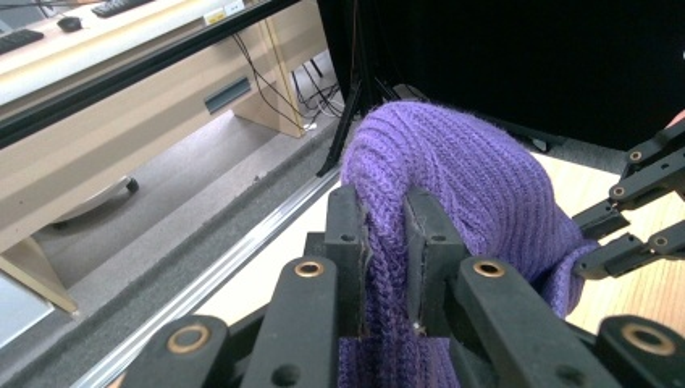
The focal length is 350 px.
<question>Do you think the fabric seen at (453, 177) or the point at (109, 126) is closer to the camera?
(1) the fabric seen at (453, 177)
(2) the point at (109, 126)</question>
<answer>1</answer>
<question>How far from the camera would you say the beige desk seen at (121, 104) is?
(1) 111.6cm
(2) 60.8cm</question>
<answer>1</answer>
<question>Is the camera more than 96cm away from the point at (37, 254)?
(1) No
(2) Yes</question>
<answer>2</answer>
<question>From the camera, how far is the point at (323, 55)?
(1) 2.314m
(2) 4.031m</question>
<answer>1</answer>
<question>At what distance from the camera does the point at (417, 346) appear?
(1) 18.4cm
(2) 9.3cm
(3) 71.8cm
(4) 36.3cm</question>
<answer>2</answer>
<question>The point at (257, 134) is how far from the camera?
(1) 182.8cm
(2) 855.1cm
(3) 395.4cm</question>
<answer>1</answer>
